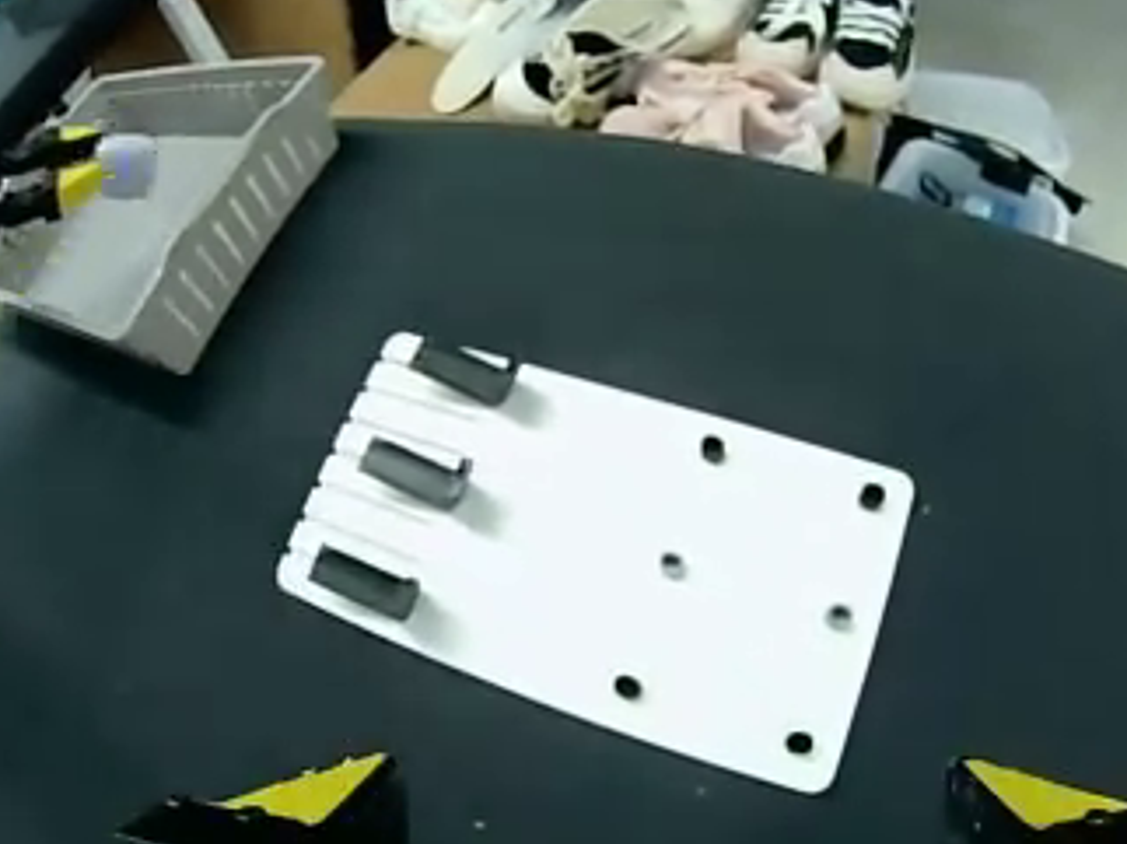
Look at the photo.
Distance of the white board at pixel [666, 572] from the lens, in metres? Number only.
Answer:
0.342
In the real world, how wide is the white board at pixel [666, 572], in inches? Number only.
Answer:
6.3
